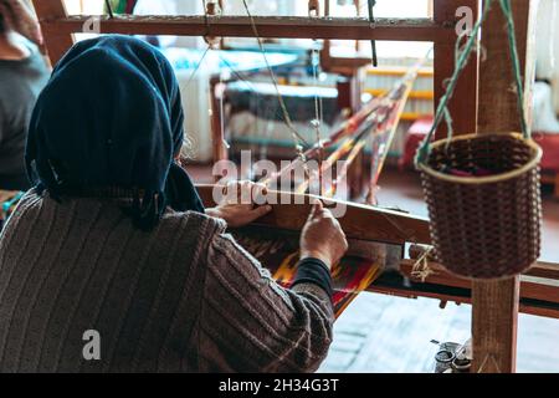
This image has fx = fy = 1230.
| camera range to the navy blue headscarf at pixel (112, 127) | 2.27 m |
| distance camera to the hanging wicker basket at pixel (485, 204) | 1.99 m |
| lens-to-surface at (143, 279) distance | 2.33 m |
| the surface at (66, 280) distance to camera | 2.36 m |
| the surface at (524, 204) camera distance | 2.01 m |
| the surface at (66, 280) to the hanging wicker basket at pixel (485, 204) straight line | 0.84 m |
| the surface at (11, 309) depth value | 2.41 m |
